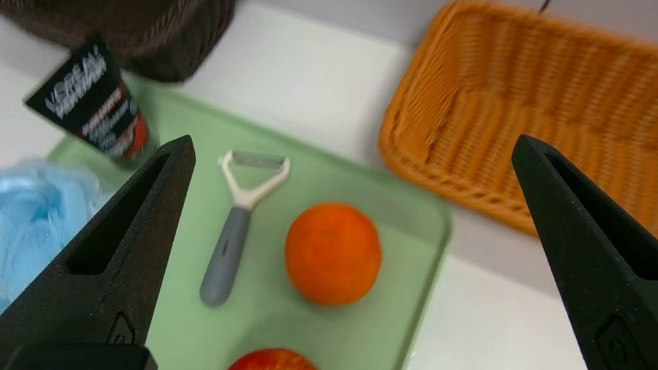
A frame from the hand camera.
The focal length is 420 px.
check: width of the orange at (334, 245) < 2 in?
no
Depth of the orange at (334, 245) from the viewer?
28.2 cm
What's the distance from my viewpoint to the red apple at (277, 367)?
25.2 cm
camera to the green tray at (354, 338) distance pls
31.9 cm
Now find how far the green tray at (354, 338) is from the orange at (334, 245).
8.9 cm
